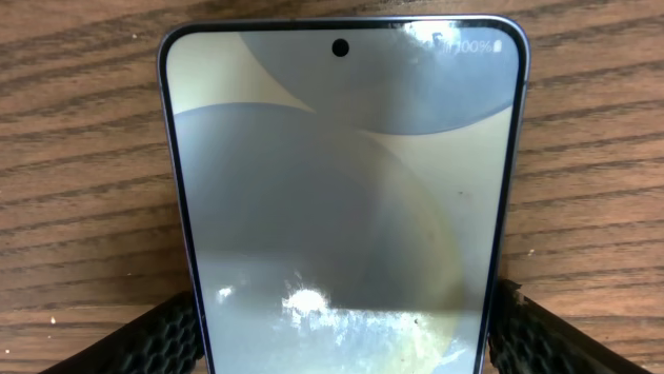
Q1. How far off is the surface at (40,176) from whoever took this picture?
A1. The surface at (40,176) sits about 8.5cm away.

Q2. Looking at this photo, what's the depth of the surface at (648,270)?
A2. Around 9.3cm.

Q3. What's the straight distance from the surface at (225,273) over to the surface at (648,270)?
A3. Looks like 11.4cm.

Q4. Work out how far the surface at (40,176) is from the surface at (406,84).
A4. I'd say 9.1cm.

Q5. I'd like the distance from the camera to the surface at (406,84).
A5. It's roughly 6.7cm from the lens.

Q6. Depth of the surface at (585,302) from the viewer?
A6. 9.6cm from the camera.

Q7. In the actual world, the surface at (585,302) is how far from the surface at (97,302)?
A7. It comes to 13.9cm.

Q8. Estimate depth: the surface at (307,24).
A8. That's 6.5cm.

